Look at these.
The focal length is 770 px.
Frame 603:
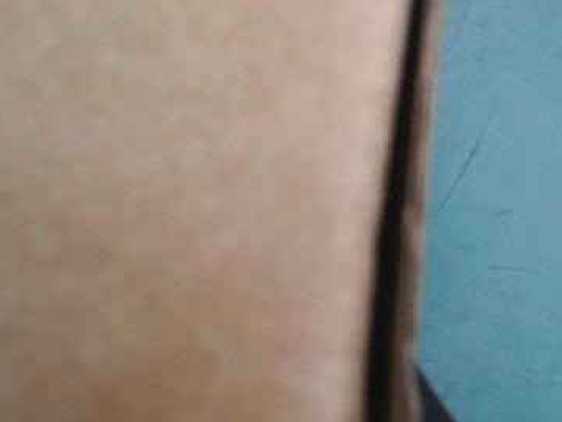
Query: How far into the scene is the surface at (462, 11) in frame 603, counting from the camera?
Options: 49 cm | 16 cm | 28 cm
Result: 28 cm
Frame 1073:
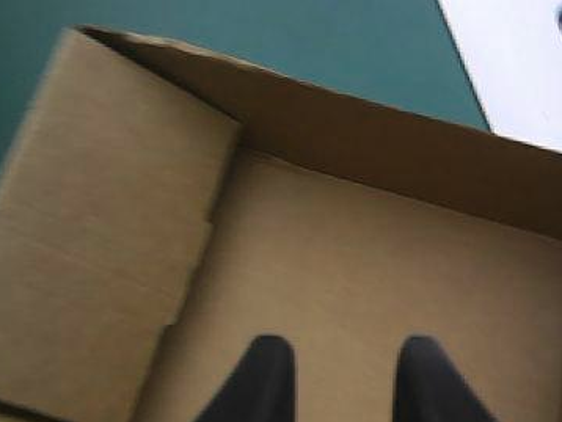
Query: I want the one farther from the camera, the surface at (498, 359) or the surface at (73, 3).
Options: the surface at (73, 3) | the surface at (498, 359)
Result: the surface at (73, 3)
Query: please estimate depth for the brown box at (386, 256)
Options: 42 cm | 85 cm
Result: 42 cm
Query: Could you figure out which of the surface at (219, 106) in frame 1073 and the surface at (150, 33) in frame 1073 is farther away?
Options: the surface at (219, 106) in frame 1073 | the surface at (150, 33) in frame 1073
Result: the surface at (150, 33) in frame 1073
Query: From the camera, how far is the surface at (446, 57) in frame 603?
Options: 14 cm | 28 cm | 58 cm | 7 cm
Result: 28 cm
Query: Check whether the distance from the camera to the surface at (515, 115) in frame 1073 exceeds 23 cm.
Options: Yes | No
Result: Yes
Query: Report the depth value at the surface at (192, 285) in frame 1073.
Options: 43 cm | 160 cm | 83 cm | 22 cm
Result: 43 cm
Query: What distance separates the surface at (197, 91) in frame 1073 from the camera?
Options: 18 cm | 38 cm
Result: 38 cm
